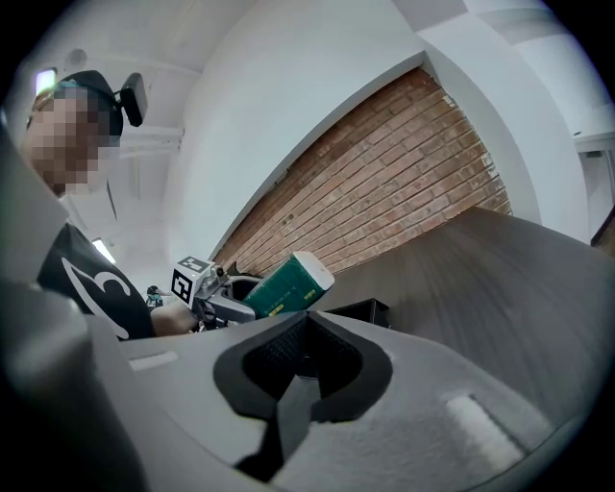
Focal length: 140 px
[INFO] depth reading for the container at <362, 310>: 26.8 cm
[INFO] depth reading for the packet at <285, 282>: 18.5 cm
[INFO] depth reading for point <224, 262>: 148.0 cm
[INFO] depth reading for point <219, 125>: 76.0 cm
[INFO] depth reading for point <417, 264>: 40.5 cm
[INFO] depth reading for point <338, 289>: 62.1 cm
